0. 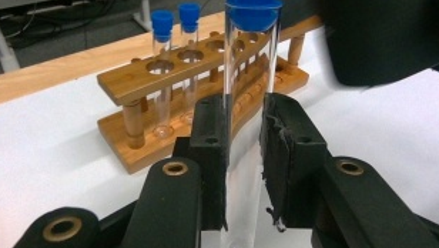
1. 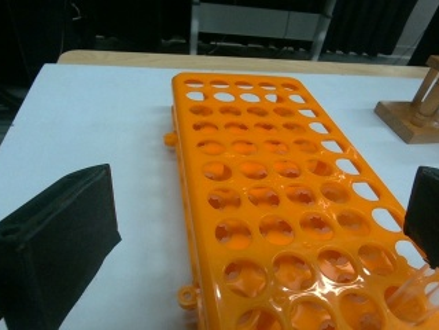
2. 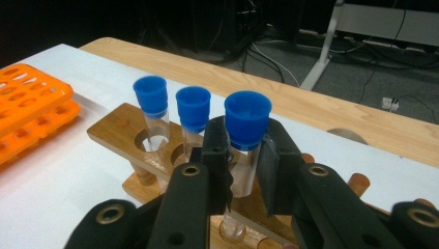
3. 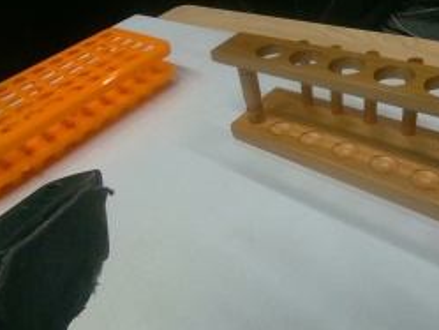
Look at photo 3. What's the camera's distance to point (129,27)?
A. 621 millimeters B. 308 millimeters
A.
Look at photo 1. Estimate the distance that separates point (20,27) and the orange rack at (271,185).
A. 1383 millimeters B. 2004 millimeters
A.
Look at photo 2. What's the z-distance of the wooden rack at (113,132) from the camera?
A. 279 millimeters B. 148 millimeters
B.
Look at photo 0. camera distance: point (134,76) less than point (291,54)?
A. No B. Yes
B.
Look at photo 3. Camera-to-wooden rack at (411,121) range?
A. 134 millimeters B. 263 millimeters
B.
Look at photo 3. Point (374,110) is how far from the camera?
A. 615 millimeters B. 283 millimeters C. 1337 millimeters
B.
